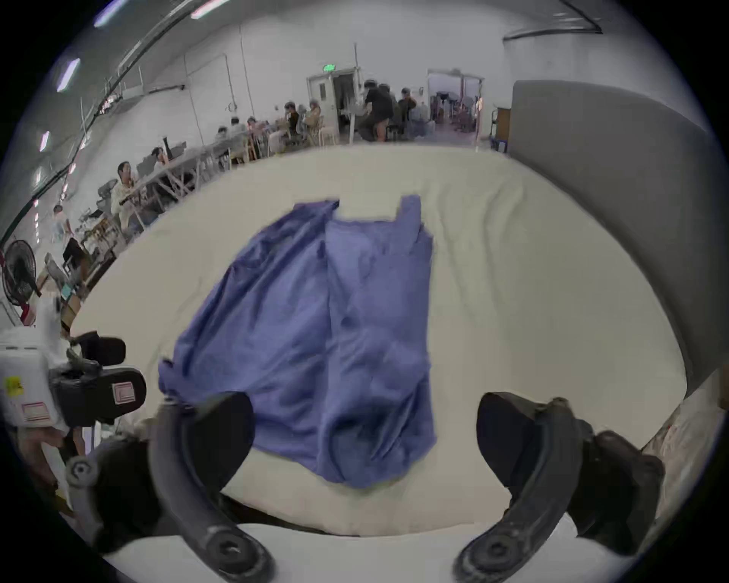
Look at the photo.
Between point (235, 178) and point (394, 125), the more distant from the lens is point (394, 125).
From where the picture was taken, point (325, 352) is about eight inches away.
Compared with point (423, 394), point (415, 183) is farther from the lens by fifteen inches.
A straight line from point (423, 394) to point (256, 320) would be eight inches long.
